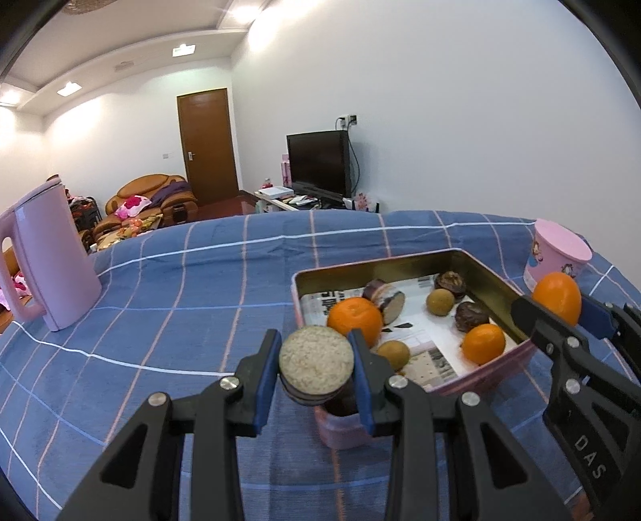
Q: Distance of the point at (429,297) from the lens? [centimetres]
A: 22.8 cm or so.
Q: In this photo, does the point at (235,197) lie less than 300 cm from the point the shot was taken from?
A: no
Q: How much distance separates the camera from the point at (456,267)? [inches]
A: 10.2 in from the camera.
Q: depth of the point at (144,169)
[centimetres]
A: Around 299.5 cm.
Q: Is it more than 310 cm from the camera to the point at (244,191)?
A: yes
